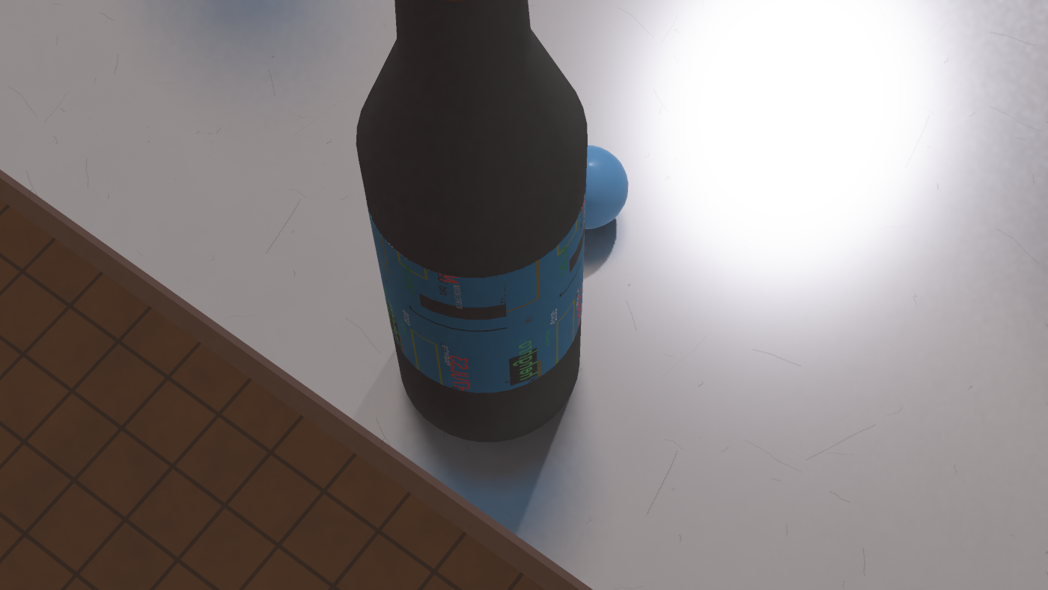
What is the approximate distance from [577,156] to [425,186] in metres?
0.041

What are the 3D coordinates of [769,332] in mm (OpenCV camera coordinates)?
(82, 12, 557)

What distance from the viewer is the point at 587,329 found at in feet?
1.832

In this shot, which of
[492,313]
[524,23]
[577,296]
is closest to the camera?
[524,23]

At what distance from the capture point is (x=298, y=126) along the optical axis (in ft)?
1.958

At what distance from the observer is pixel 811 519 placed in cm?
52.7

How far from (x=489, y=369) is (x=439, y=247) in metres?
0.073

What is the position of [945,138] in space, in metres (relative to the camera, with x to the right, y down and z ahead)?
(0.149, -0.055, 0.590)

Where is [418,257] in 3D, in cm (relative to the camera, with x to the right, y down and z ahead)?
(-2.8, -1.0, 43.6)

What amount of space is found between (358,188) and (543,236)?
0.168m

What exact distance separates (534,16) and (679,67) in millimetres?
57

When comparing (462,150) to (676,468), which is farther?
(676,468)

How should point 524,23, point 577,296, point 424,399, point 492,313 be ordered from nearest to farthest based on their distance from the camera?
point 524,23
point 492,313
point 577,296
point 424,399

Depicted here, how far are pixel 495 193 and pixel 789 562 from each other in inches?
7.08

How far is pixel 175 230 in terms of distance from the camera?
578 millimetres

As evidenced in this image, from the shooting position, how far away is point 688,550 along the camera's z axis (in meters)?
0.523

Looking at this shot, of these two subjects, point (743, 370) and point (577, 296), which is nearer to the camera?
point (577, 296)

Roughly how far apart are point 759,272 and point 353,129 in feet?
0.501

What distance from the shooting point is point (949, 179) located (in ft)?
1.912

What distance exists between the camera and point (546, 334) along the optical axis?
48.4cm

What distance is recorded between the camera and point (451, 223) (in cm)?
41.5

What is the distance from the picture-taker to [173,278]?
57.0 centimetres
